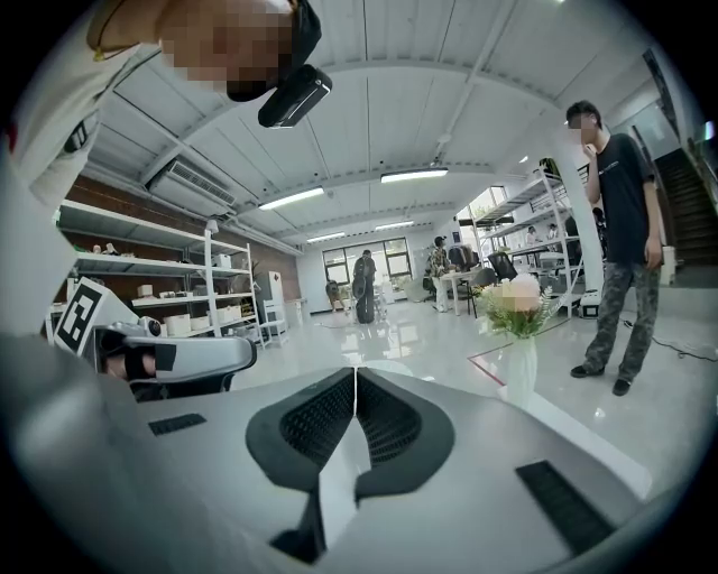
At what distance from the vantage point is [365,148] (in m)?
3.321

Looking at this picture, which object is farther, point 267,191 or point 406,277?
point 406,277

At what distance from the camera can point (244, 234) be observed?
5.302 m

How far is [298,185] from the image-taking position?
14.131 ft

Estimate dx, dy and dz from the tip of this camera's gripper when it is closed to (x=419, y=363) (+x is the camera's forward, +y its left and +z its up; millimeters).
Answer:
(2166, -877, -1138)

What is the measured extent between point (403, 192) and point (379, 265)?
10.101 feet

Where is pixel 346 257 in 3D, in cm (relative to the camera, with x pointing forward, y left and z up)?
(732.8, 57.6, 108.8)

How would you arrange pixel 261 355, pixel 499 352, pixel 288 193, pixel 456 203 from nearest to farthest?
pixel 499 352 → pixel 261 355 → pixel 288 193 → pixel 456 203

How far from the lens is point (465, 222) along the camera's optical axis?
7.410 metres

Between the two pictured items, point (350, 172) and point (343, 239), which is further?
point (343, 239)

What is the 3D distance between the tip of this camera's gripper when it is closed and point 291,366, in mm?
3470

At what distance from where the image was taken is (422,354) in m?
2.537

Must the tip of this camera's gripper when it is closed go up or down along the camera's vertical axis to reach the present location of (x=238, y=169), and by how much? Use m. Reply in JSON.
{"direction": "up", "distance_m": 2.658}

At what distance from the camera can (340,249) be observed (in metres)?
7.359

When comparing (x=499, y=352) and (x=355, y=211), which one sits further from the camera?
(x=355, y=211)

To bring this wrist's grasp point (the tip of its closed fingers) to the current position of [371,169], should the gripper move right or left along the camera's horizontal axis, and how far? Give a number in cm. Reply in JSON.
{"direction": "right", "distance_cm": 34.9}

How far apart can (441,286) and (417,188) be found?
3.463 metres

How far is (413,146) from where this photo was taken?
3.331 meters

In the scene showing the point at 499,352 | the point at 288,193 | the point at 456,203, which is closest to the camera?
the point at 499,352

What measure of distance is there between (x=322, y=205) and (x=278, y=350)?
487.3cm

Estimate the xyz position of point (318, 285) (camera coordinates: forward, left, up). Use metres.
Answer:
(7.497, 1.849, -0.136)

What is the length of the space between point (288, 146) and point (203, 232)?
3328 millimetres

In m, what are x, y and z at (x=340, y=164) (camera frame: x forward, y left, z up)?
(3.749, 0.471, 2.953)

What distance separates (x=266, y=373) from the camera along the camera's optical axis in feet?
8.728

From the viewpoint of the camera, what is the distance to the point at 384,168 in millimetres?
4153

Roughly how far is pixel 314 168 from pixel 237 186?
6.927 feet

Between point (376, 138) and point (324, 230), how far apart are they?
4602 mm
